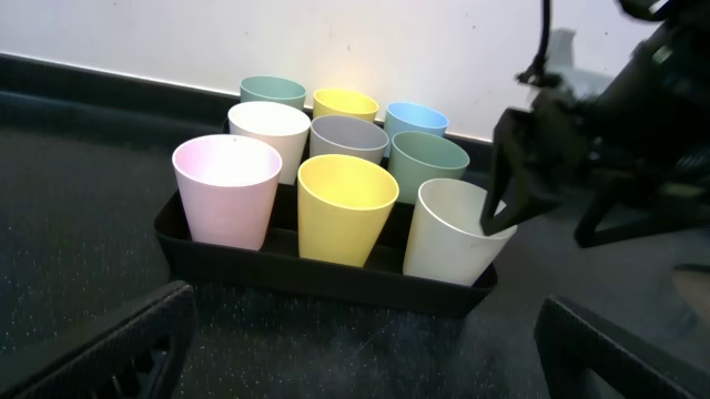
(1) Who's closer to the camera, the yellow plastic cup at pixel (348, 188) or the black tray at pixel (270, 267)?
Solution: black tray
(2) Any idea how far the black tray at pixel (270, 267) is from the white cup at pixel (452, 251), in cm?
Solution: 13.2
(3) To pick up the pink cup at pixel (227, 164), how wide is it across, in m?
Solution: 0.066
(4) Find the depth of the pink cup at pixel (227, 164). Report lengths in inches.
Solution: 11.6
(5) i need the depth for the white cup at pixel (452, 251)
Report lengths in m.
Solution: 0.252
